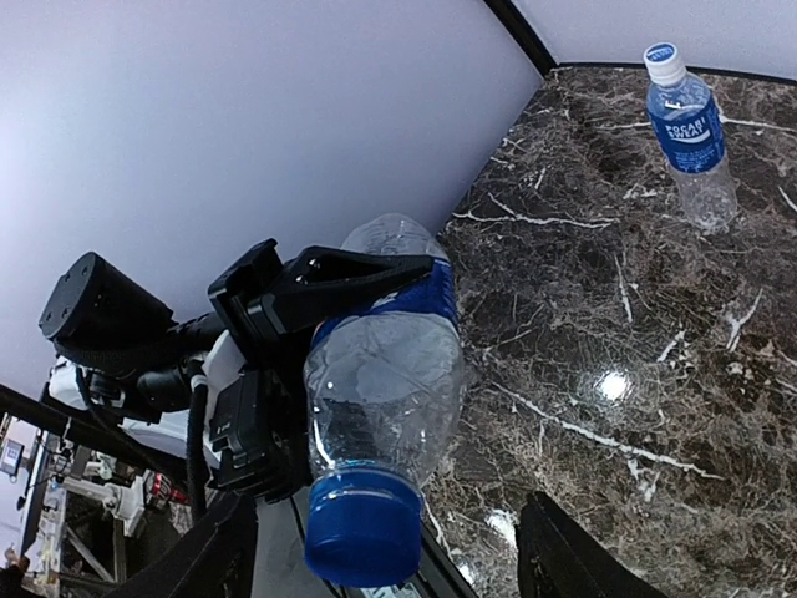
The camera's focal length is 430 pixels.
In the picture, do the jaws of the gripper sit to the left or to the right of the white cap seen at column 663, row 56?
Left
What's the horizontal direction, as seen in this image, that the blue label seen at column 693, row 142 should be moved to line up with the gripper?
Left
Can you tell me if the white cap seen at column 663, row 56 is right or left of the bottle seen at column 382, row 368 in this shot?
Right
